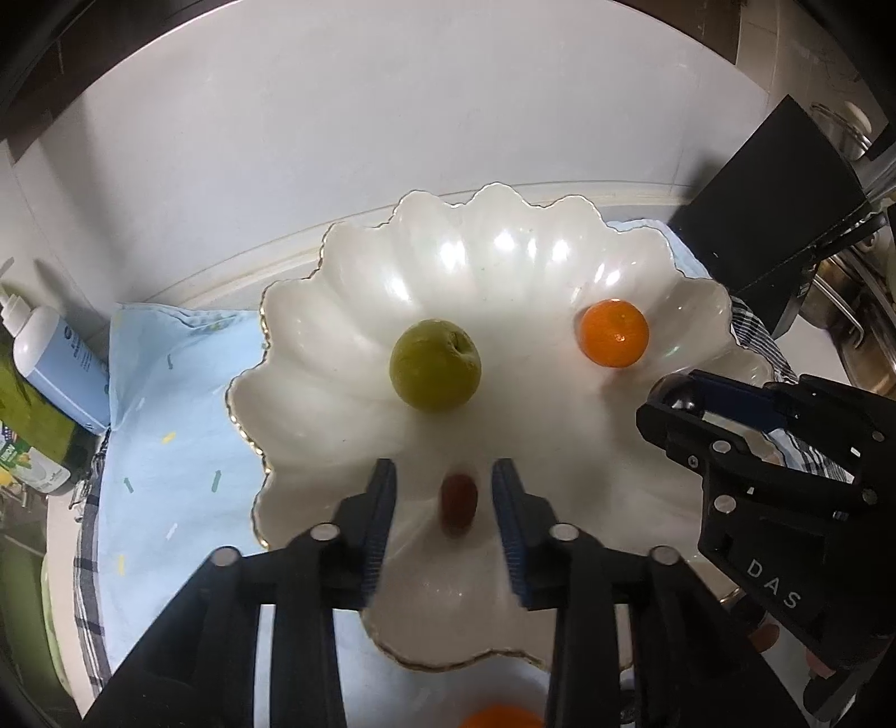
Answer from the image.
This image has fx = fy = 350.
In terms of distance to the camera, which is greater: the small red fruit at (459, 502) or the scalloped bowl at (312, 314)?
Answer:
the scalloped bowl
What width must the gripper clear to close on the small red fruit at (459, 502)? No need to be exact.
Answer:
2 cm
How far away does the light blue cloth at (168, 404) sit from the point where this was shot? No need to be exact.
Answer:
20 cm
